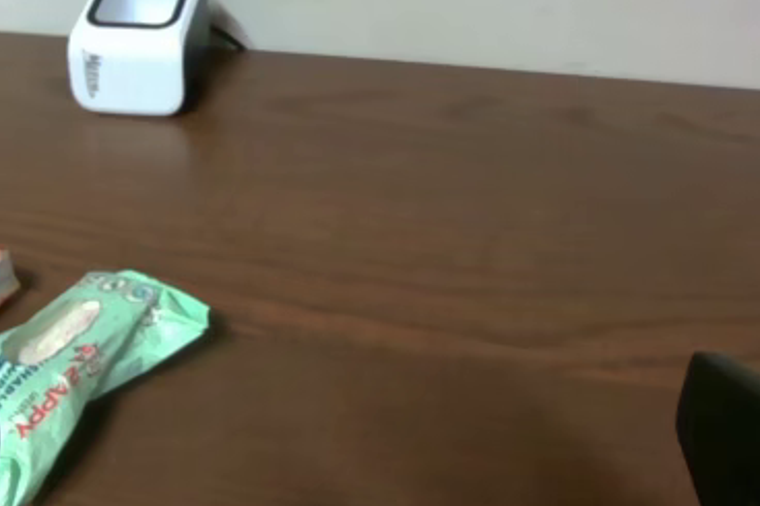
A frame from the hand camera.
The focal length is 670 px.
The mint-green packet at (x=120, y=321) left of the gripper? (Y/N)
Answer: Y
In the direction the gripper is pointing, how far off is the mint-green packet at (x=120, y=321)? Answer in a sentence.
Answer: Depth-wise, along the approach, the mint-green packet at (x=120, y=321) lies in front of the fingers by 0.168 m.
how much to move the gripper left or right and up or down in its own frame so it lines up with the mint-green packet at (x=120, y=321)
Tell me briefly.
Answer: You'd move 0.090 m to the left and 0.105 m down.
